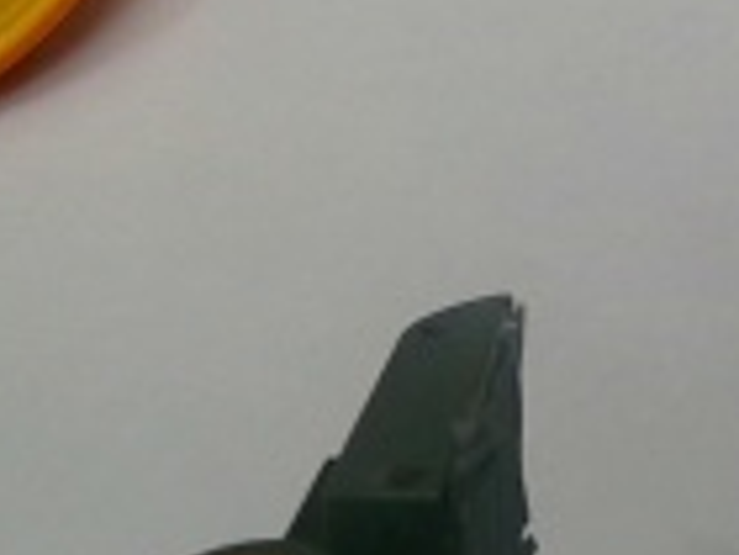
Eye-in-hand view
Given the spot at column 704, row 473 and the spot at column 477, row 436, return the one farther from the camera. Tell me briefly.

The spot at column 704, row 473.

Given the spot at column 292, row 314 and the spot at column 731, row 346, return the one farther from the camera. Tell me briefly.

The spot at column 292, row 314.

Given the spot at column 662, row 462 and the spot at column 182, row 34, return the one farther from the camera. Tell me briefly.

The spot at column 182, row 34.

